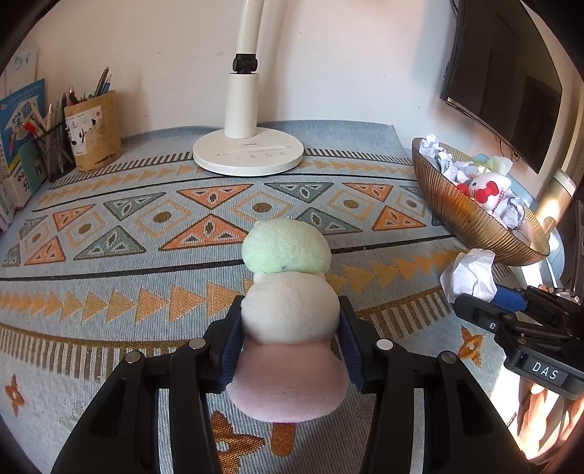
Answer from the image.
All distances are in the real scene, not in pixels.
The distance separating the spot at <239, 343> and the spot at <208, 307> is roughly 57 millimetres.
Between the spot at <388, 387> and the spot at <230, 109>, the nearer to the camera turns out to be the spot at <388, 387>.
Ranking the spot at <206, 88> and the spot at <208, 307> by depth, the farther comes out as the spot at <206, 88>.
